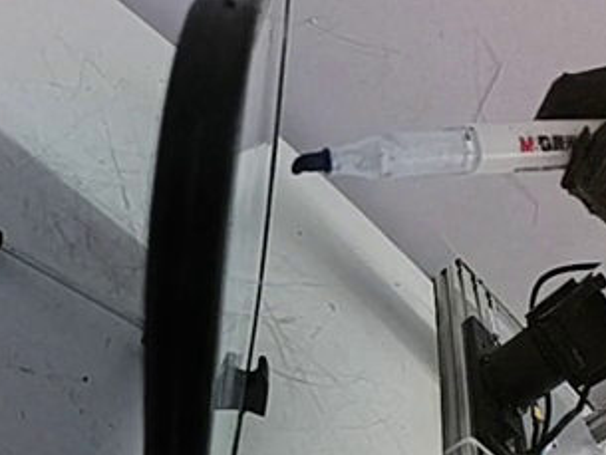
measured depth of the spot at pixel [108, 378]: 30.1 cm
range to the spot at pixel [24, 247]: 32.0 cm
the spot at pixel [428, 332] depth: 64.7 cm
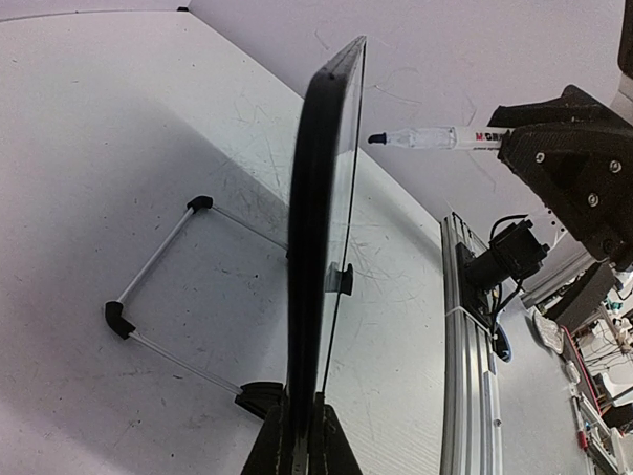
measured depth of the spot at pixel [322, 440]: 7.5 cm
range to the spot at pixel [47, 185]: 21.7 cm
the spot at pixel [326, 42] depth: 65.4 cm
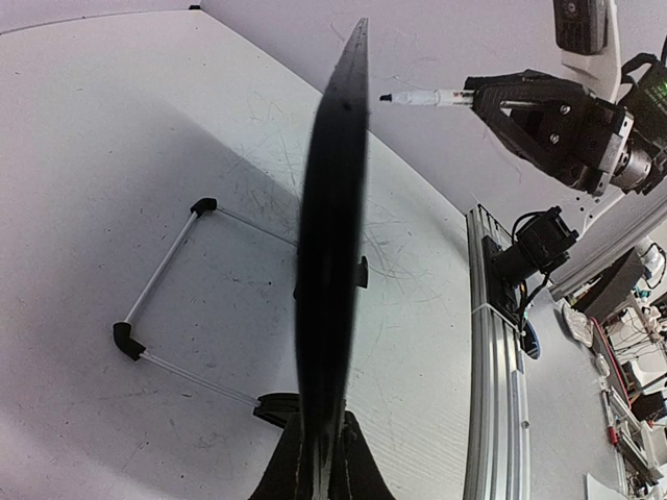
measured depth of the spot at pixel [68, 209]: 21.6 cm
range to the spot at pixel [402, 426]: 27.9 cm
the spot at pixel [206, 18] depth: 59.8 cm
